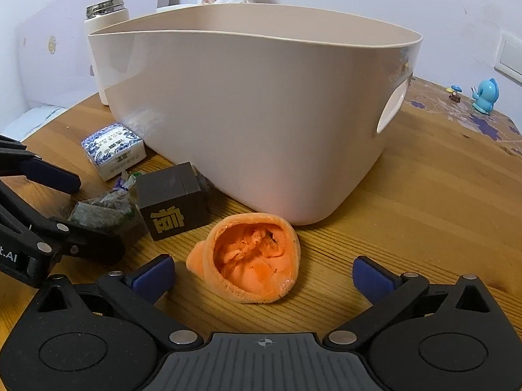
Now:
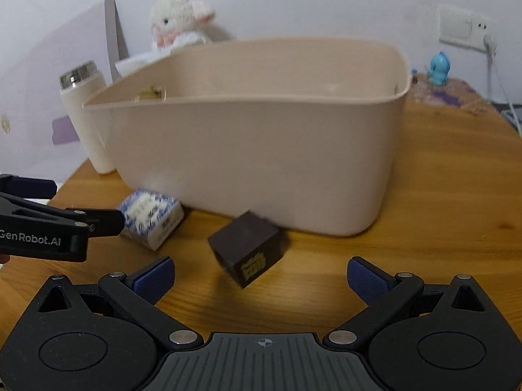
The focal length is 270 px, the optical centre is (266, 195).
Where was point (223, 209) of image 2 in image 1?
[174, 157]
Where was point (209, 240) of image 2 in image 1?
[137, 179]
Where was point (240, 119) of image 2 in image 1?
[179, 53]
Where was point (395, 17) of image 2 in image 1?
[452, 29]
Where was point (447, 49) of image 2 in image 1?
[501, 79]
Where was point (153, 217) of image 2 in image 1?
[112, 149]
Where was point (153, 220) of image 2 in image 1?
[111, 151]
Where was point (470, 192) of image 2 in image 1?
[470, 230]
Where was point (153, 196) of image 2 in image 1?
[124, 131]
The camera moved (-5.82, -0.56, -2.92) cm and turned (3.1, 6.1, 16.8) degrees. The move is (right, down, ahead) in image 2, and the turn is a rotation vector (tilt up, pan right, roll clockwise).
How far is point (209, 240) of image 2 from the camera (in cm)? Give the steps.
In image 1: (137, 179)
Lens distortion: too large to triangulate
Depth ≈ 17.7 cm
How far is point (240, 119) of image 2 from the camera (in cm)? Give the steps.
In image 1: (179, 53)
Lens distortion: too large to triangulate
Depth ≈ 14.0 cm
